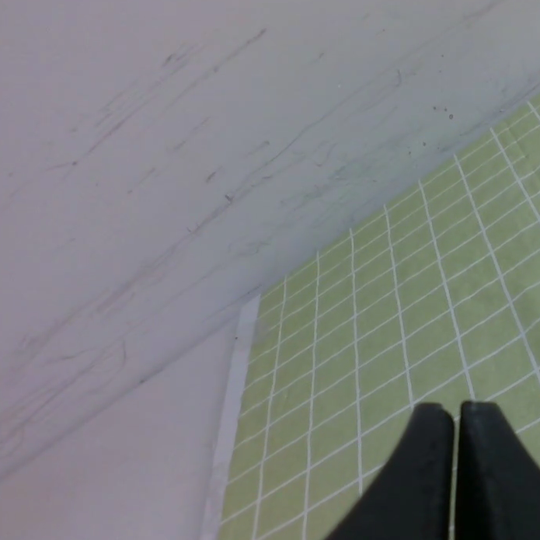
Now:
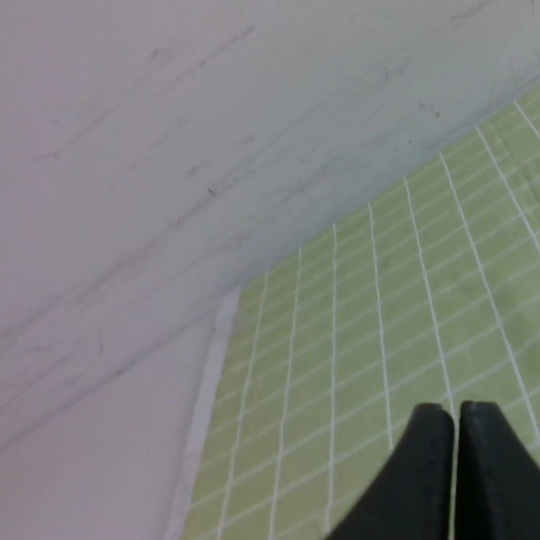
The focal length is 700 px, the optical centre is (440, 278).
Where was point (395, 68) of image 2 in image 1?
[407, 73]
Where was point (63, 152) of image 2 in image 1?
[80, 169]
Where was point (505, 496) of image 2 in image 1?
on the gripper
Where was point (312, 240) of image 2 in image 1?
[329, 246]
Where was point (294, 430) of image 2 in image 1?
[321, 443]
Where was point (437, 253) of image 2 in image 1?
[456, 261]
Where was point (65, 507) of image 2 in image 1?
[98, 519]
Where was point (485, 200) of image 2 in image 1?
[502, 206]
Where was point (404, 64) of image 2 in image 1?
[416, 68]
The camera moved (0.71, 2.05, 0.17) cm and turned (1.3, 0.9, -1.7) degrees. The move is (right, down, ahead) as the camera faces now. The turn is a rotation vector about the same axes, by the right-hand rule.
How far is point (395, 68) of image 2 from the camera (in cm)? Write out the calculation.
In image 1: (407, 73)
Lens distortion: small
Corrected for the turn = (407, 73) rotated by (-1.3, -0.9, 1.7) degrees = (402, 89)
Parallax in y = 89 − 68 = 21 px
Pixels from centre = 89 − 278 = -189 px
Depth = (focal length × move down − pixels from centre × move ahead) ÷ parallax = (700 × 2.05 − (-189) × 0.17) ÷ 21 = (1435 − (-32.13)) ÷ 21 = 1467.13 ÷ 21 = 69.9 cm
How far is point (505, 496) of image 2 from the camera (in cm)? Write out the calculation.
In image 1: it moves with the camera, so can't triangulate
Depth by eye ≈ 8.5 cm
